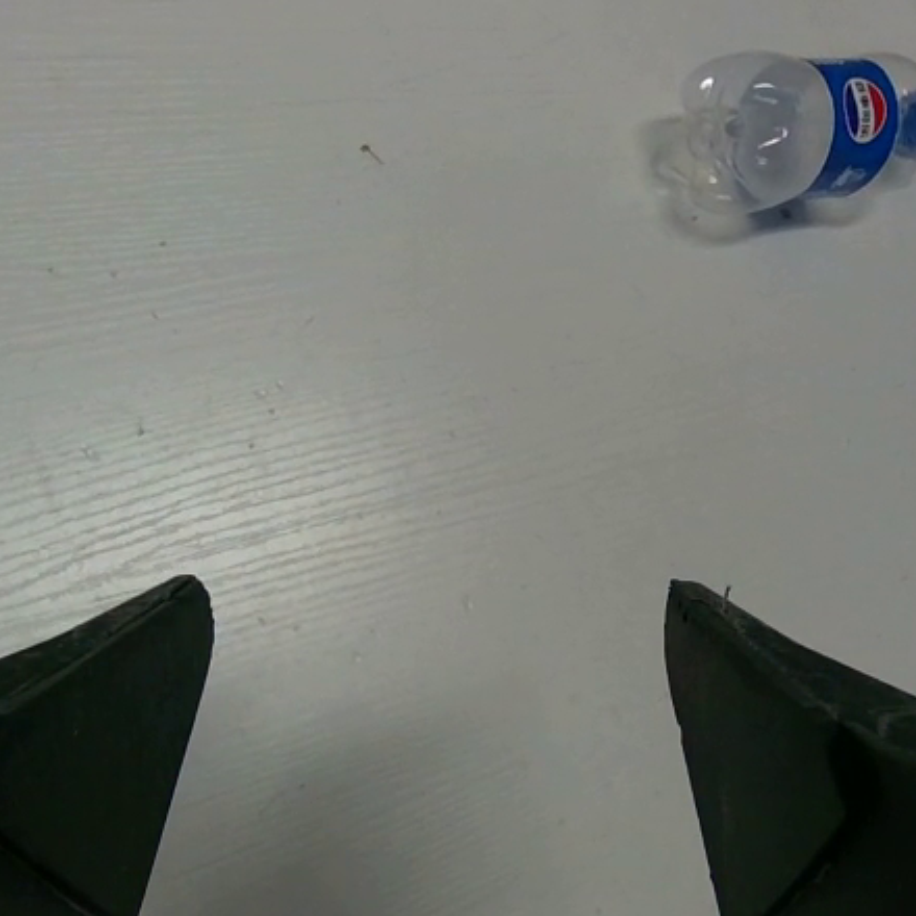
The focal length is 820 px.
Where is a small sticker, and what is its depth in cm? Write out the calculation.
Position in the image: (864, 103)
Edges: (864, 80), (864, 142)
Span in pixels = 142 - 80 = 62 px
True span ~ 2.6 cm
Depth = focal length * true span / span in pixels = 820 * 2.6 / 62 = 34.4 cm
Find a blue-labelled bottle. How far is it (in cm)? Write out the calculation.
Position in the image: (781, 125)
Edges: (824, 61), (824, 196)
Span in pixels = 196 - 61 = 135 px
True span ~ 5.4 cm
Depth = focal length * true span / span in pixels = 820 * 5.4 / 135 = 32.8 cm
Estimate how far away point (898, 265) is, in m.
0.415
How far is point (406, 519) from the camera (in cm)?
29.4
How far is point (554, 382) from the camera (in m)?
0.327
